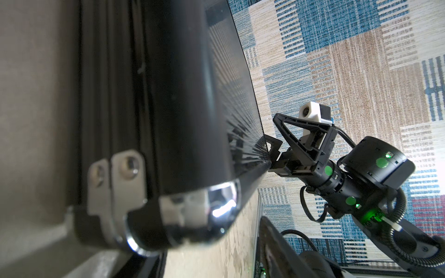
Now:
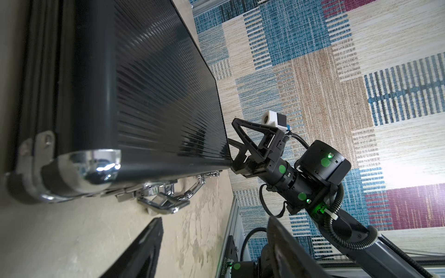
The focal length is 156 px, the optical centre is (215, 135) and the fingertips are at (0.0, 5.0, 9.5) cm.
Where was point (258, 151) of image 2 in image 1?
[306, 153]
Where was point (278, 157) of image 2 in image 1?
[327, 158]
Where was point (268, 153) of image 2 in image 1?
[319, 156]
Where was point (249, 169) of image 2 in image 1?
[287, 169]
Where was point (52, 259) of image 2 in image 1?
out of view
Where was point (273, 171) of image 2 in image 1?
[321, 174]
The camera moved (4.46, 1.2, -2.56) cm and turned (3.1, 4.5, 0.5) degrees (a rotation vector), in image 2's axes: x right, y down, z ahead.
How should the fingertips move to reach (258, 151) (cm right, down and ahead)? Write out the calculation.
Match in image 1: (306, 153)
Lens distortion: small
Corrected for the turn = (306, 153) rotated by (-3.1, -4.5, -0.5) degrees = (291, 160)
Parallax in x = 291 - 258 = 33 px
Pixels from centre = 291 - 215 = 76 px
Depth = (focal length * move right - pixels from centre * move ahead) / parallax = (156 * 4.46 - 76 * (-2.56)) / 33 = (695.76 - (-194.56)) / 33 = 890.32 / 33 = 27.0 cm
Right of the camera = (x - centre x) * depth / focal length = (258 - 215) * 27.0 / 156 = 7.4 cm
Down from the camera = (y - centre y) * depth / focal length = (151 - 135) * 27.0 / 156 = 2.8 cm
From the fingertips = (right, down, depth) - fingertips = (7.4, 2.8, 27.0) - (0.0, 5.0, 9.5) = (7.4, -2.2, 17.5) cm
Would the fingertips close on that exact spot? no
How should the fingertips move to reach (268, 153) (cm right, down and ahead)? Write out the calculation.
Match in image 1: (319, 156)
Lens distortion: small
Corrected for the turn = (319, 156) rotated by (-3.1, -4.5, -0.5) degrees = (303, 163)
Parallax in x = 303 - 268 = 35 px
Pixels from centre = 303 - 215 = 88 px
Depth = (focal length * move right - pixels from centre * move ahead) / parallax = (156 * 4.46 - 88 * (-2.56)) / 35 = (695.76 - (-225.28)) / 35 = 921.04 / 35 = 26.3 cm
Right of the camera = (x - centre x) * depth / focal length = (268 - 215) * 26.3 / 156 = 8.9 cm
Down from the camera = (y - centre y) * depth / focal length = (153 - 135) * 26.3 / 156 = 3.0 cm
From the fingertips = (right, down, depth) - fingertips = (8.9, 3.0, 26.3) - (0.0, 5.0, 9.5) = (8.9, -2.0, 16.8) cm
Would the fingertips close on that exact spot? no
